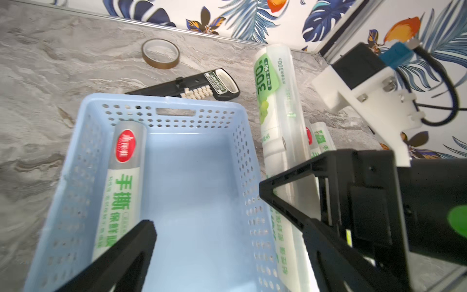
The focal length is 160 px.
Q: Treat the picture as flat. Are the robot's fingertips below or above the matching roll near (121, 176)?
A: Below.
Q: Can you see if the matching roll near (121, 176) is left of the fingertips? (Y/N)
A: Y.
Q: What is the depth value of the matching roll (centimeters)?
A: 23.9 cm.
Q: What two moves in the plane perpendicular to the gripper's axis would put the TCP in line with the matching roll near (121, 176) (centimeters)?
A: Left: 16.0 cm, then down: 6.6 cm.
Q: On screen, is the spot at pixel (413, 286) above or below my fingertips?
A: Below.
